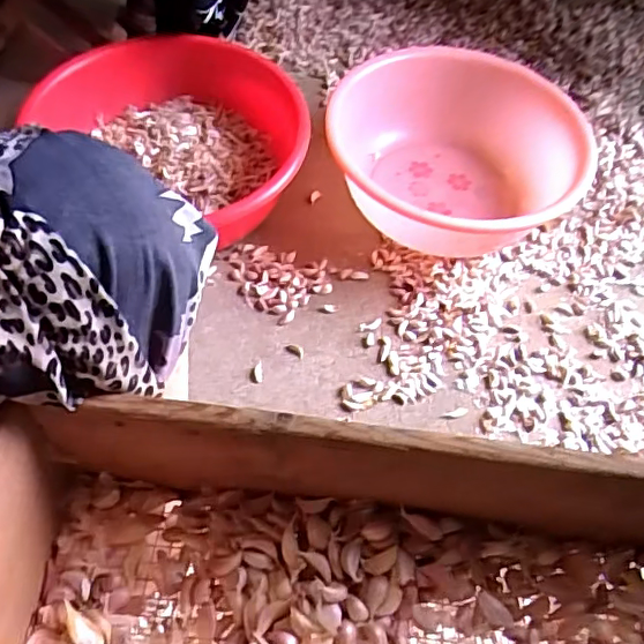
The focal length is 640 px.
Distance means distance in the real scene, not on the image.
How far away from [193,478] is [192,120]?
72.8cm

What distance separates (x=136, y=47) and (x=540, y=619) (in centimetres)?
91.4

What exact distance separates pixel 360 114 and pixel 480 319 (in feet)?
1.175

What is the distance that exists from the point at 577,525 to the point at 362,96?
740 millimetres

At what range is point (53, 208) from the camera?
270mm

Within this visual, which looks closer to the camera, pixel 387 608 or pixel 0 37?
pixel 387 608

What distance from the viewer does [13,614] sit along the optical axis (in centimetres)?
32.3

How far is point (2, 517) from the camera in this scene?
0.306 m

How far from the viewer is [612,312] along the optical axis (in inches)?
34.49

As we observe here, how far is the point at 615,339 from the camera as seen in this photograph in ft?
2.798

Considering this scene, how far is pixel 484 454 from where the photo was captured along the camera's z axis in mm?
304

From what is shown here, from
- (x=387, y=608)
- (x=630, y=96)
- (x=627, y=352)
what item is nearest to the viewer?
(x=387, y=608)

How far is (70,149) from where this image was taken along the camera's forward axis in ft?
0.971

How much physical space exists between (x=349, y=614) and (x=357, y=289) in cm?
57.6

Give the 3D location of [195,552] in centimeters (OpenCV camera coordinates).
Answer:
(-7.3, 13.3, 37.2)

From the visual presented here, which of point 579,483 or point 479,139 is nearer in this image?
point 579,483

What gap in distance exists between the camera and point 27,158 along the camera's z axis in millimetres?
284

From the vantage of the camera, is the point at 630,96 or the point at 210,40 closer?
the point at 210,40

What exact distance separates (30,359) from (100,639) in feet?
0.550

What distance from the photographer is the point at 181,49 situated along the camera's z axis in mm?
946

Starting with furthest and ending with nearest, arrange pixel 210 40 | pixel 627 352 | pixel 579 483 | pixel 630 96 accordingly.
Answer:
pixel 630 96 > pixel 210 40 > pixel 627 352 > pixel 579 483

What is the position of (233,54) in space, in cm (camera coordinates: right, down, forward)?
(-13.2, -40.1, 96.6)

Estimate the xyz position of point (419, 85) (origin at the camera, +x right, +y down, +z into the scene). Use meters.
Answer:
(0.146, -0.354, 0.966)
